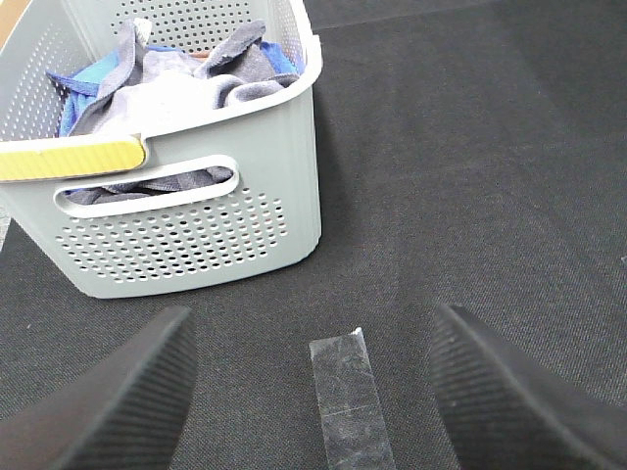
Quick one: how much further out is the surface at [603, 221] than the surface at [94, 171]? 5.9 in.
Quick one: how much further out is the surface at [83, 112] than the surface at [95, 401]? 14.8 in.
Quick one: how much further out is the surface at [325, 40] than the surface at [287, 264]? 10.1 in.
